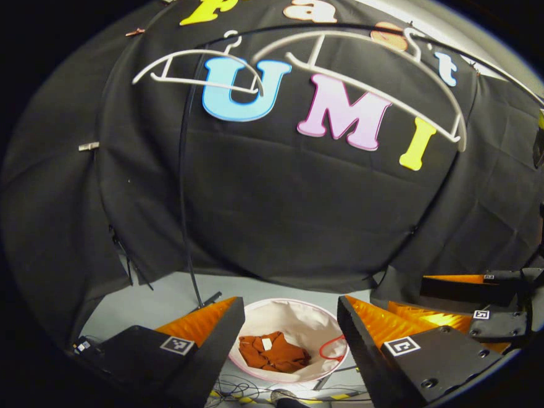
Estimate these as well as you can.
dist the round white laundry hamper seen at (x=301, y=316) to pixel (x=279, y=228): 18.4 inches.
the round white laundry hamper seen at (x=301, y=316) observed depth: 25.7 inches.
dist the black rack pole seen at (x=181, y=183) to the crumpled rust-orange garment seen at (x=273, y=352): 35.1 inches.
